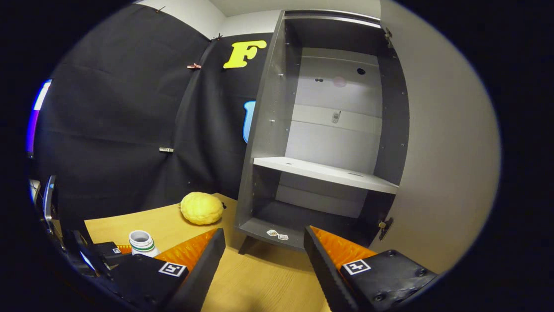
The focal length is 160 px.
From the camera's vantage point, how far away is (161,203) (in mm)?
752

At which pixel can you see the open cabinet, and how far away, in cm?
[327,139], 52.9 cm

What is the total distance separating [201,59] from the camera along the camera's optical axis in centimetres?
84.0

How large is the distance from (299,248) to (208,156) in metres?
0.686

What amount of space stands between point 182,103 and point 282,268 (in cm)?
103.6

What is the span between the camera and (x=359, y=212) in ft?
1.599

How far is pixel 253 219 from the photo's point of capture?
0.398 meters

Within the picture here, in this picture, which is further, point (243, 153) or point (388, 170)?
point (243, 153)

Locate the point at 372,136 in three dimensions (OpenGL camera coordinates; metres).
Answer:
(0.334, 0.078, -0.480)

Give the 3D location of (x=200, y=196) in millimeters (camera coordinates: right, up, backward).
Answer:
(-272, -163, -505)

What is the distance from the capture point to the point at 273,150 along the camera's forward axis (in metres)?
0.444

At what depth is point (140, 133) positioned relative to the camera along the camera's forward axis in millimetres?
601

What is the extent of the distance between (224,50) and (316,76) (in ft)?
2.450

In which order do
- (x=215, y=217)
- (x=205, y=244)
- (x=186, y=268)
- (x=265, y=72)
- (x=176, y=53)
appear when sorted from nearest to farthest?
(x=186, y=268), (x=205, y=244), (x=265, y=72), (x=215, y=217), (x=176, y=53)

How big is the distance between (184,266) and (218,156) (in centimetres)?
75.8

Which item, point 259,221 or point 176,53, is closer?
point 259,221

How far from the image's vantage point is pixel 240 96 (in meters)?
0.761

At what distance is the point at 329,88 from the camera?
0.528 meters
